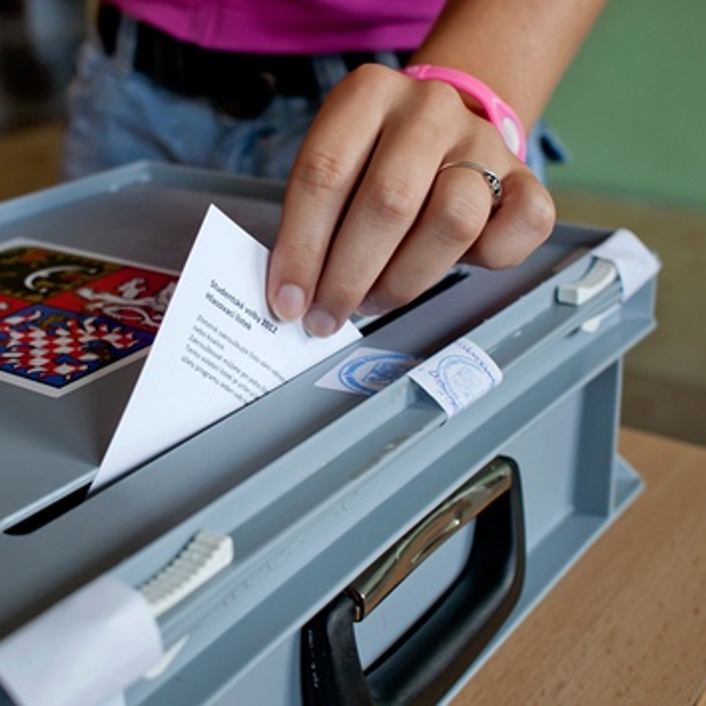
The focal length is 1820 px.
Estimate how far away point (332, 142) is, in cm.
76.1
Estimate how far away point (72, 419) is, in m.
0.740
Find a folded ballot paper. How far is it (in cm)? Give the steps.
Location: (212, 350)
Edges: (94, 491), (268, 252)
Size in pixels = √((268 − 94)² + (491 − 252)²) = 296 px
Actual size ≈ 11.8 cm
Distance from the camera = focal length × actual size / size in pixels = 1820 × 11.8 / 296 = 72.6 cm
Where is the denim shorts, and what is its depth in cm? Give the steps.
Location: (194, 122)
Edges: (70, 110), (561, 150)
Size in pixels = √((561 − 70)² + (150 − 110)²) = 493 px
Actual size ≈ 30.5 cm
Distance from the camera = focal length × actual size / size in pixels = 1820 × 30.5 / 493 = 112.6 cm
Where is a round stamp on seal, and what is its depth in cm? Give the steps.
Location: (373, 369)
Edges: (338, 379), (417, 361)
Size in pixels = √((417 − 338)² + (379 − 361)²) = 81 px
Actual size ≈ 3.5 cm
Distance from the camera = focal length × actual size / size in pixels = 1820 × 3.5 / 81 = 78.6 cm
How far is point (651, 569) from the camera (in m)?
0.939
